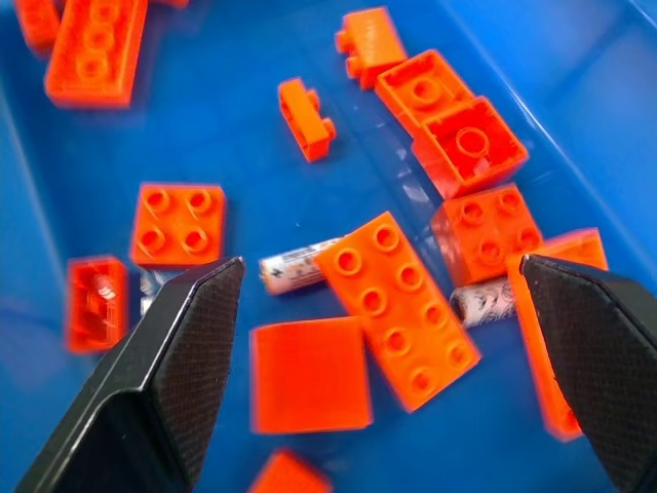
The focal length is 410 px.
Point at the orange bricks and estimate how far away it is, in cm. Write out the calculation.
Location: (395, 294)
Edge pixels: (349, 234), (446, 386)
Span in pixels = √((446 − 349)² + (386 − 234)²) = 180 px
True span ≈ 5.7 cm
Distance = focal length × true span ÷ span in pixels = 410 × 5.7 ÷ 180 = 13.0 cm
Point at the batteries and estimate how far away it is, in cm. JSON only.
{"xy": [298, 266], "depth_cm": 13.8}
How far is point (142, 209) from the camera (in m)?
0.140
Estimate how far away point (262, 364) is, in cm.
11.9
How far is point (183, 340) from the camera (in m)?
0.067
